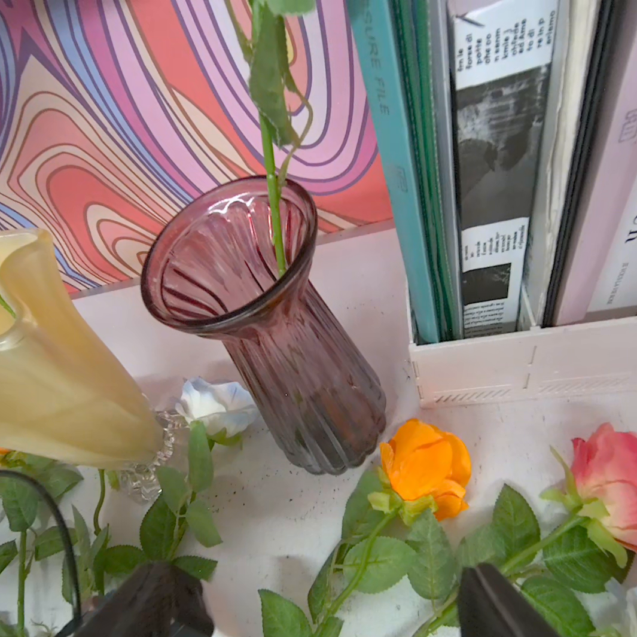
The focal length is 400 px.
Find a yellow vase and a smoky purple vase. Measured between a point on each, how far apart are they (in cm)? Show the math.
Yellow vase: pixel (25, 384), depth: about 23.9 cm
Smoky purple vase: pixel (216, 292), depth: about 24.4 cm
Difference in the image plane: about 12.4 cm
Depth difference = 24.4 - 23.9 = 0.5 cm
Distance = sqrt(difference in the image plane^2 + depth difference^2) = sqrt(12.4^2 + 0.5^2) = 12.4 cm
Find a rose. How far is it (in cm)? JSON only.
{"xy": [631, 502], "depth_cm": 24.2}
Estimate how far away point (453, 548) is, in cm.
29.9
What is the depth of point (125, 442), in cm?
34.0
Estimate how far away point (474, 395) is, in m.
0.336
